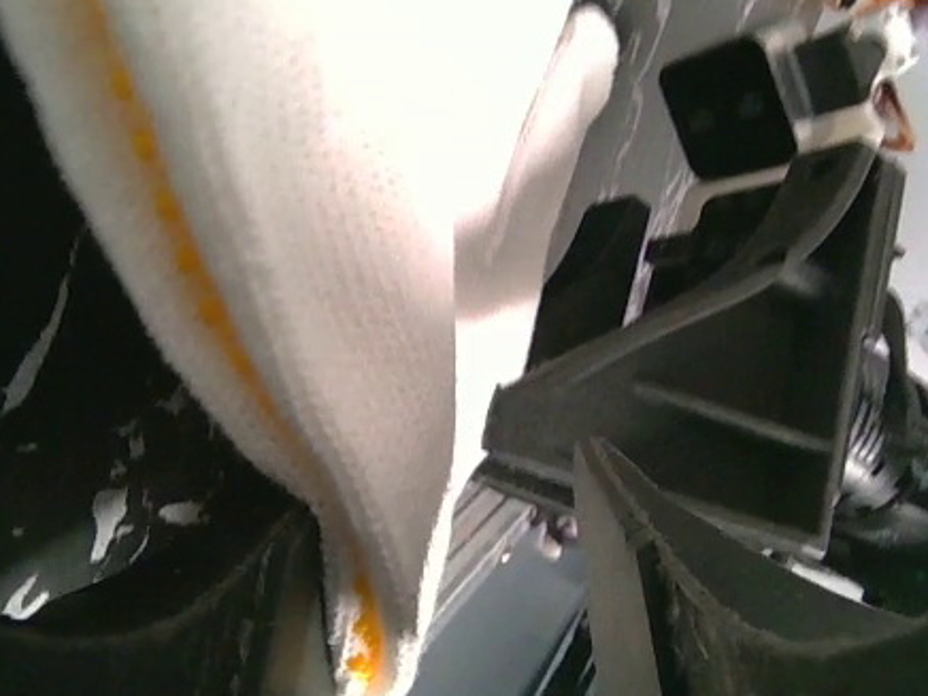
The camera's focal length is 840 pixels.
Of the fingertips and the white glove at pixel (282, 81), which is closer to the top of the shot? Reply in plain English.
The white glove at pixel (282, 81) is nearer the top of the shot than the fingertips.
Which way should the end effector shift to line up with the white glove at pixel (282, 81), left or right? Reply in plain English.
I'd say left.
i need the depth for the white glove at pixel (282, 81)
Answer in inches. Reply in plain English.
Roughly 3.7 in.
